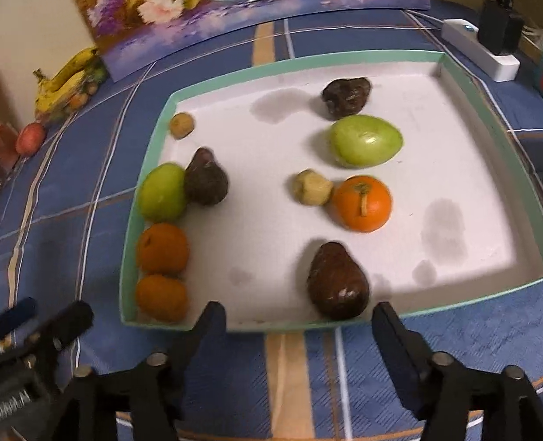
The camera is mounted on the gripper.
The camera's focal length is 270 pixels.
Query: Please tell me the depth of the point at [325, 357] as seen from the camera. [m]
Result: 0.140
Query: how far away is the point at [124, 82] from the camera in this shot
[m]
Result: 0.388
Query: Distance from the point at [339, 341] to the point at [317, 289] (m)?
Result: 0.039
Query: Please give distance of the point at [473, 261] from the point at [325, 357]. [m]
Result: 0.115
